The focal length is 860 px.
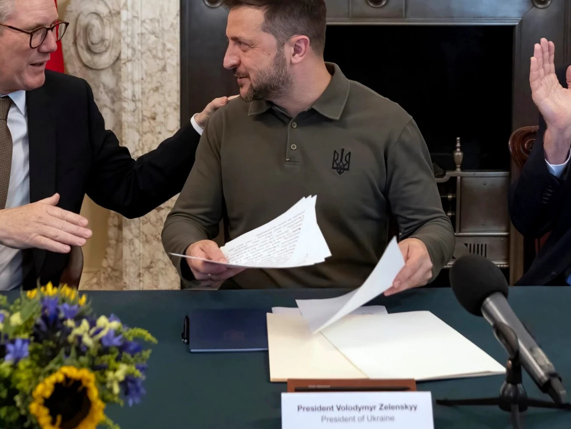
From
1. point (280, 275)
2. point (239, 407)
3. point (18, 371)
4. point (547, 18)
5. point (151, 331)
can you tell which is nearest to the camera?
point (18, 371)

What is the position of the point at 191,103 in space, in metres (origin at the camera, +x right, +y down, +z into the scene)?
(-0.41, -0.49, 3.78)

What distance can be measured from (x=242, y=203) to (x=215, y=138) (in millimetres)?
187

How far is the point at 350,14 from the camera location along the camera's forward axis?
3.70 metres

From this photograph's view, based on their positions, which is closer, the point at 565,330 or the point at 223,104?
the point at 565,330

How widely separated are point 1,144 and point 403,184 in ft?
3.13

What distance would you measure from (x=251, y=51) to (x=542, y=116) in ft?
2.39

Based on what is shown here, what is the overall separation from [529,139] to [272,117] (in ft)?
2.52

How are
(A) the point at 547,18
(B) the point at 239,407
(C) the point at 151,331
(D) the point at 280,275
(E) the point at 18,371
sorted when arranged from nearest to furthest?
(E) the point at 18,371 < (B) the point at 239,407 < (C) the point at 151,331 < (D) the point at 280,275 < (A) the point at 547,18

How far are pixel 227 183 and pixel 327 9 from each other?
189 cm

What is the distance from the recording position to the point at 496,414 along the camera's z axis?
3.63 ft

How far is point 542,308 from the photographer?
1547mm

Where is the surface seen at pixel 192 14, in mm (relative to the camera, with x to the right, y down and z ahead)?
(-405, -869, 3715)

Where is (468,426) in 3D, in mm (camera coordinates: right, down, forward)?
(231, 266, 1080)

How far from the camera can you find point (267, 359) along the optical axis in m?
1.32

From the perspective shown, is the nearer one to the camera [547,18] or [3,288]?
[3,288]

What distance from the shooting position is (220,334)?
1.40 m

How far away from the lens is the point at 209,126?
211cm

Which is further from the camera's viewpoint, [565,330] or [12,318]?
[565,330]

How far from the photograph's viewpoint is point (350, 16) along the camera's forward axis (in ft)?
12.2

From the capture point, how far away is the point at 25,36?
6.62 feet

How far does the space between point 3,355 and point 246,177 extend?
1351 mm

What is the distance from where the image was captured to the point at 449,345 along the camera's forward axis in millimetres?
1344
